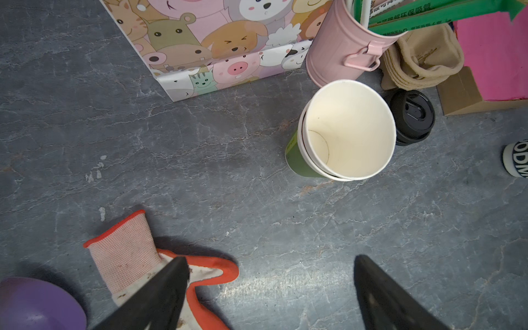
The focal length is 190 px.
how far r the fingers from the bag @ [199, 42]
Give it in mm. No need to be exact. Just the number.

194

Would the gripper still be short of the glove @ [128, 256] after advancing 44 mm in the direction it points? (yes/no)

Yes

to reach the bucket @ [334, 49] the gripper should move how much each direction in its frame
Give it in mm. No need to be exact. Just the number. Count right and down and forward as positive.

89, -103, 215

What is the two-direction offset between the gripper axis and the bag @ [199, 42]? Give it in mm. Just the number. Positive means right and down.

-65, -104

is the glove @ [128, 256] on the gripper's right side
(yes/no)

No

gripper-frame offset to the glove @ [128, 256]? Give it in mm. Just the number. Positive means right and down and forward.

-163, 104, 86

